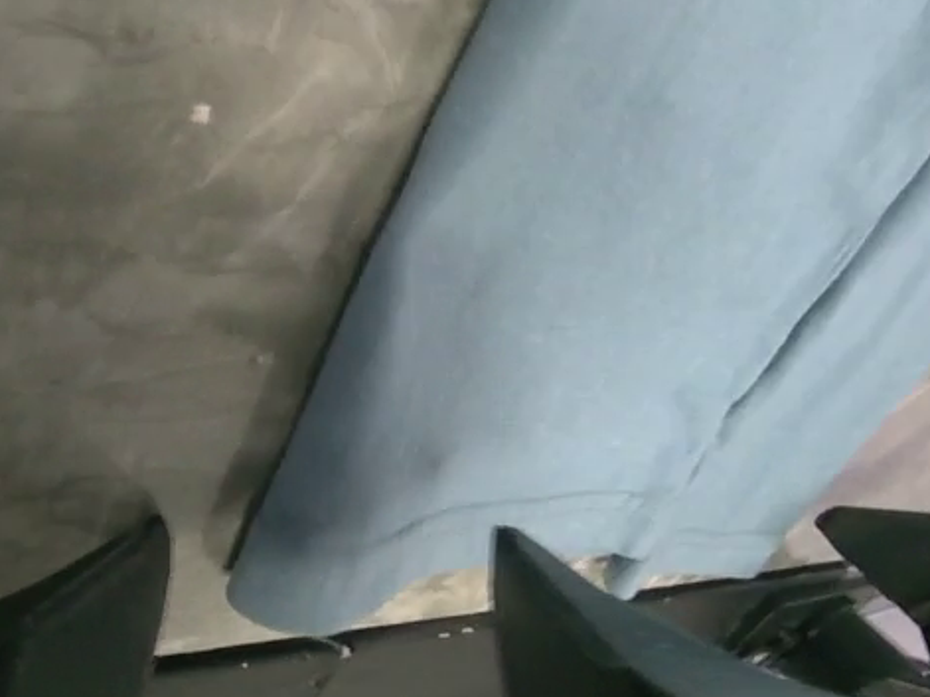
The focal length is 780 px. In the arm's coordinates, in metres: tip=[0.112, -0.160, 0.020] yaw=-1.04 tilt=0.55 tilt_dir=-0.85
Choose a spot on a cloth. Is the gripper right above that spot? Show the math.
Cloth: at (682, 243)
Spot straight below the gripper: (301, 503)
Offset right in the picture ≈ 0.094 m
Offset up in the picture ≈ 0.031 m
Picture right, in the arm's axes = (cos(yaw), sin(yaw)) = (cos(-1.04), sin(-1.04)) = (0.506, -0.862)
Picture up, in the arm's axes = (-sin(yaw), cos(yaw)) = (0.862, 0.506)
Move = offset right × picture right + offset up × picture up = 0.094 × (0.506, -0.862) + 0.031 × (0.862, 0.506) = (0.074, -0.065) m
Target = tip + move = (0.112, -0.160) + (0.074, -0.065) = (0.186, -0.225) m
Distance to move = √(0.074² + (-0.065)²) = 0.098 m
Lined up (within 0.02 m)? 0.098 ≥ 0.02, so no
